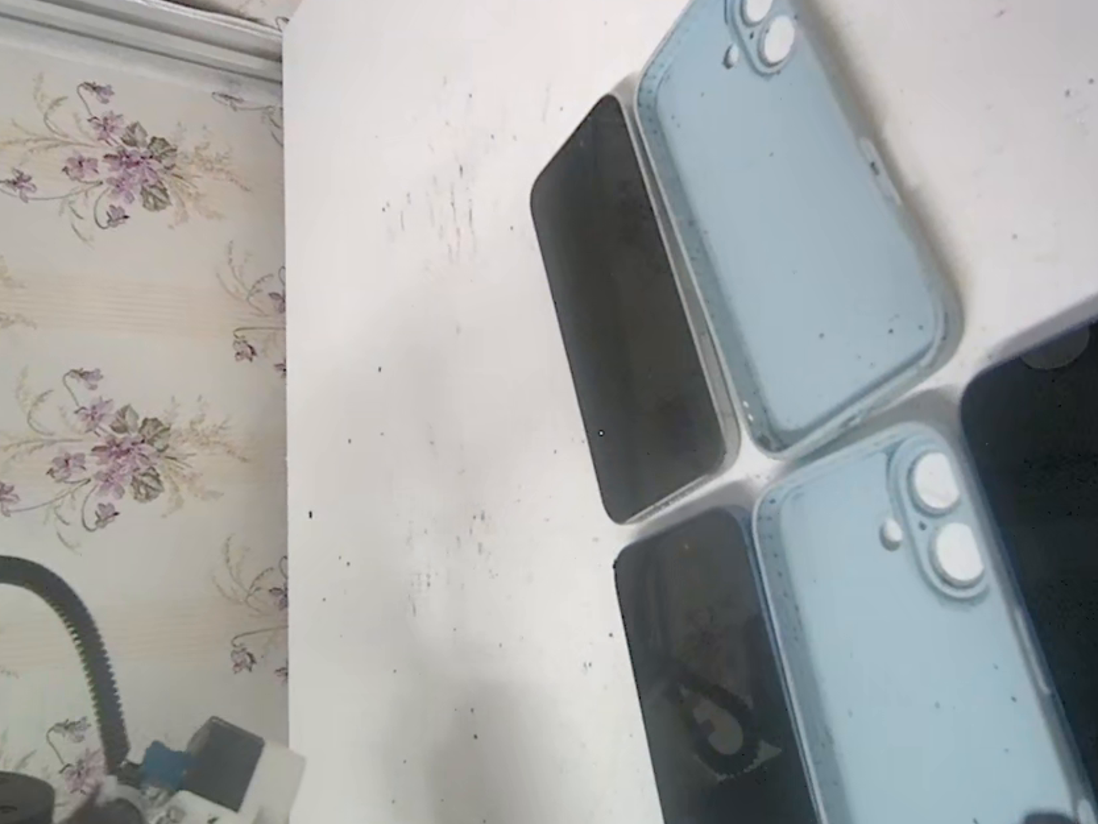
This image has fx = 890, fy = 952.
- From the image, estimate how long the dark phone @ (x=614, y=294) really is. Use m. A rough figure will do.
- approximately 0.14 metres
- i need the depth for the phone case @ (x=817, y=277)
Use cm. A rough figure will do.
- approximately 27 centimetres
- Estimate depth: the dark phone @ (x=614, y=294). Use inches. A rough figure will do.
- approximately 13 inches
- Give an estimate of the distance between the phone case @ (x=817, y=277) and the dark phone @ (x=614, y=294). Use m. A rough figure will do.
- approximately 0.09 metres
